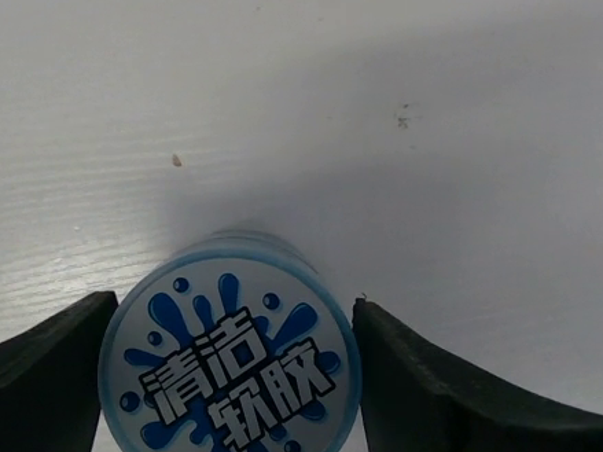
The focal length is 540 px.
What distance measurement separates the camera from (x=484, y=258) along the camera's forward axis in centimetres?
20.0

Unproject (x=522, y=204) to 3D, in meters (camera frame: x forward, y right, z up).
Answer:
(0.200, 0.078, 0.008)

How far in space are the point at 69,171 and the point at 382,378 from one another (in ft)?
0.478

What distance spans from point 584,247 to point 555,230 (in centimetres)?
1.2

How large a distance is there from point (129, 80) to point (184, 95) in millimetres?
20

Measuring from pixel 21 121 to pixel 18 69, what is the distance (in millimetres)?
18

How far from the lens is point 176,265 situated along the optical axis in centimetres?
11.4

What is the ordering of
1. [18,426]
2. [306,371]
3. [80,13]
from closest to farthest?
1. [18,426]
2. [306,371]
3. [80,13]

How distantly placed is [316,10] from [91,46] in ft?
0.263

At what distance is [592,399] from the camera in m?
0.205

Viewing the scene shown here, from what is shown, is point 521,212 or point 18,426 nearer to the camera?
point 18,426

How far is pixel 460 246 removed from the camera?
0.654ft

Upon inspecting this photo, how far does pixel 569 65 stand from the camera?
199mm

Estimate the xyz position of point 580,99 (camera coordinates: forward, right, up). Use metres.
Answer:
(0.200, 0.098, 0.044)

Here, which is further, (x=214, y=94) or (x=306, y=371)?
(x=214, y=94)

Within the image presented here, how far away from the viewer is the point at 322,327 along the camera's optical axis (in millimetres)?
117

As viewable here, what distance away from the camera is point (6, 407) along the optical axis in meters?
0.068

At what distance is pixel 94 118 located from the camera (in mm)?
188

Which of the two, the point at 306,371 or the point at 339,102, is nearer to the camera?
the point at 306,371

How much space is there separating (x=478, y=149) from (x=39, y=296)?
167 mm

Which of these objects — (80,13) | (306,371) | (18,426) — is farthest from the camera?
(80,13)

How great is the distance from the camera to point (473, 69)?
0.646 feet

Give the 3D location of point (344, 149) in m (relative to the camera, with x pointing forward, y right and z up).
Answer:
(0.195, 0.015, 0.027)
